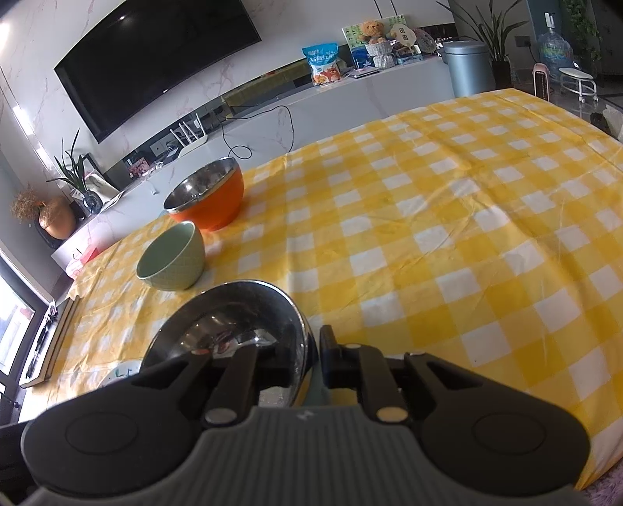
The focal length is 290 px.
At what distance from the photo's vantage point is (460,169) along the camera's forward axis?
29.5 centimetres

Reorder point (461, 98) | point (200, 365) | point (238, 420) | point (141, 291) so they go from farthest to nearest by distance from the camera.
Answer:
point (461, 98), point (141, 291), point (200, 365), point (238, 420)

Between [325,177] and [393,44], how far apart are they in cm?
143.8

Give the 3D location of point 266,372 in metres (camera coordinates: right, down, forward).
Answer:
(-0.013, 0.035, 0.090)

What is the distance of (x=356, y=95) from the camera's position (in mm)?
1315

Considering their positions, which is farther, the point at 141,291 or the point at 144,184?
the point at 144,184

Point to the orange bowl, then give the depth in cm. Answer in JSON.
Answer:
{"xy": [206, 198], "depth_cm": 35.7}

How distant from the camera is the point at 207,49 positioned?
1.18 m

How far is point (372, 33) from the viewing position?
1.20m

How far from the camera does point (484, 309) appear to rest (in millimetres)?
178

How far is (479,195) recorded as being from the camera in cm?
25.4

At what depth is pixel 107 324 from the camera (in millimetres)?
360

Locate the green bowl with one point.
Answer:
(171,257)

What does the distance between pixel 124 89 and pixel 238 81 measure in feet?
2.29

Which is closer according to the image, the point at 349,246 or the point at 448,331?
the point at 448,331

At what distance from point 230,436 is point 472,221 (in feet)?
0.86

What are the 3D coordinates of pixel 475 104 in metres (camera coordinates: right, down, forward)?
(0.303, -0.286, 0.406)

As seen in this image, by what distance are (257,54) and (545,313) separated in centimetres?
174.4

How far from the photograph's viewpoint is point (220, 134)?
4.673 ft
